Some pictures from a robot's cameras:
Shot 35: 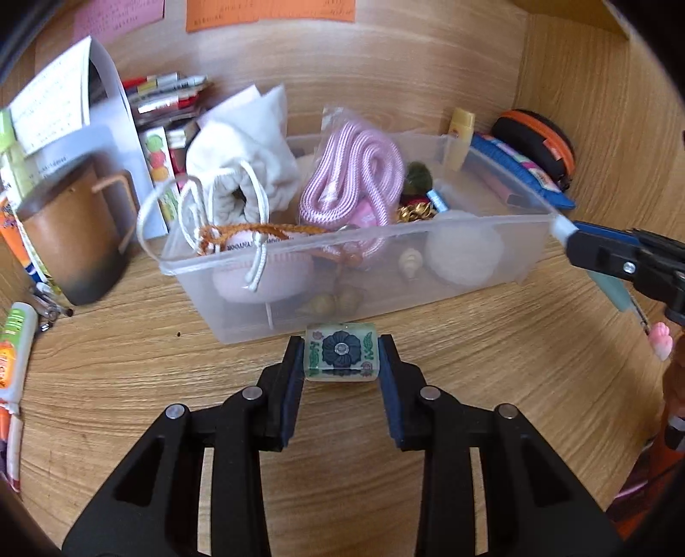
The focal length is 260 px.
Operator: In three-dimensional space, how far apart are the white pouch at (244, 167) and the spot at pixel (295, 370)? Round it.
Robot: Roughly 3in.
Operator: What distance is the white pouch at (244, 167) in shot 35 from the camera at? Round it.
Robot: 4in from the camera.
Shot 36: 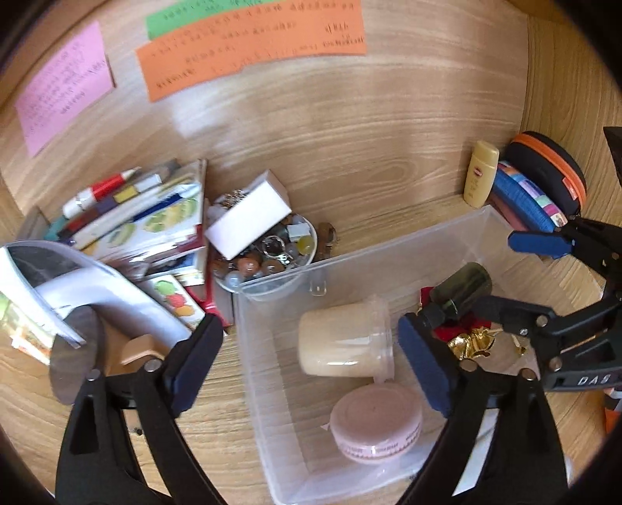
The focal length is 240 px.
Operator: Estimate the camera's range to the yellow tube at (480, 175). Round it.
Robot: 10in, roughly.
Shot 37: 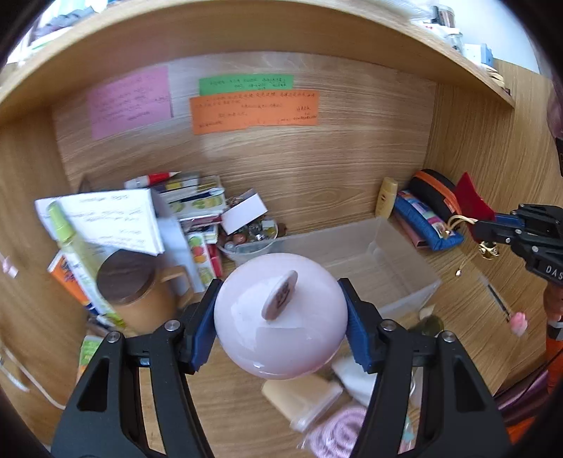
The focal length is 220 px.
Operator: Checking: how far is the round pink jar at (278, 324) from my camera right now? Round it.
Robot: Maybe 3in.
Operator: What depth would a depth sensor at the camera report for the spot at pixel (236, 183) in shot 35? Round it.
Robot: 4in, roughly.
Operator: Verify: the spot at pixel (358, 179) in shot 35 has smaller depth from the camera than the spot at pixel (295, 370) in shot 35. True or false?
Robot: false
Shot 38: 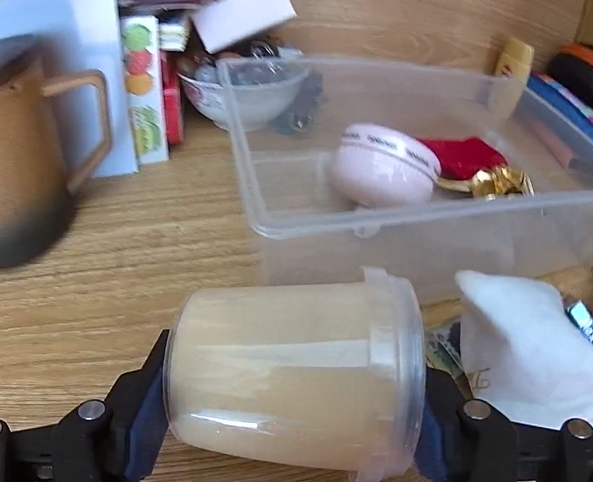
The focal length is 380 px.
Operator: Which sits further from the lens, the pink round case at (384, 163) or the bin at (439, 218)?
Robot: The more distant is the pink round case.
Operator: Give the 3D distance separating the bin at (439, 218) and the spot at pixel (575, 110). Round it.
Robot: roughly 14in
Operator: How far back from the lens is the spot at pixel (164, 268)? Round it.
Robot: Approximately 8in.
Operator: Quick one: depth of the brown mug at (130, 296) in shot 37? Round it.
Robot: The camera is 7in from the brown mug at (130, 296) in shot 37.
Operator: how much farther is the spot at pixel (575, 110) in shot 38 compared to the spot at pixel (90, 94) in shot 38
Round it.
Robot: The gap is 5in.
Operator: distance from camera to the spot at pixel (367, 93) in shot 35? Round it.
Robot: Looks like 12in.
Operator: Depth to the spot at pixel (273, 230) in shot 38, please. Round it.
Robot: That's 5in.
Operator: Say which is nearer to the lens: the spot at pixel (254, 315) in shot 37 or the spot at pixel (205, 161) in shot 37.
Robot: The spot at pixel (254, 315) in shot 37 sits closer.
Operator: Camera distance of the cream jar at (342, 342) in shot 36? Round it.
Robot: Close to 6in.
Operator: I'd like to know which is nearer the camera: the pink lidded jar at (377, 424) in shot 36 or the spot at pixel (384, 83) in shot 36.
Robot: The closer one is the pink lidded jar at (377, 424) in shot 36.
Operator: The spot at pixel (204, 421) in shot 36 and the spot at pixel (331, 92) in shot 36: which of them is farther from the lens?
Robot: The spot at pixel (331, 92) in shot 36.
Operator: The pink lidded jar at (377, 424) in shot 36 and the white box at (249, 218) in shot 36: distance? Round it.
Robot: About 7in.
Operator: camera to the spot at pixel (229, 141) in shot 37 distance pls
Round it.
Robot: I'd say 13in.
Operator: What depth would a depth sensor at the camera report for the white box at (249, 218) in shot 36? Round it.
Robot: 7in or so.
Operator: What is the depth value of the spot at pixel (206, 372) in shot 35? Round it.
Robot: Maybe 5in.
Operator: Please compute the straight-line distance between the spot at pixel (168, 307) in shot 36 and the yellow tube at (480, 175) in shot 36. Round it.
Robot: Looks like 16in.
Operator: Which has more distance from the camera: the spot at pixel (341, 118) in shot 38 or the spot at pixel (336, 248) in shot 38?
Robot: The spot at pixel (341, 118) in shot 38, I'd say.
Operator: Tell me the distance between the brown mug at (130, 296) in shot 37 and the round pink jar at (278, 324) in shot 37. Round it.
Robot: My estimate is 8in.
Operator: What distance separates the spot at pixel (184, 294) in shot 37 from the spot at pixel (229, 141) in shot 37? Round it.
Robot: roughly 10in
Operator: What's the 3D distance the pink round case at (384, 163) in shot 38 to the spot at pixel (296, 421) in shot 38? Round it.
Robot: roughly 6in
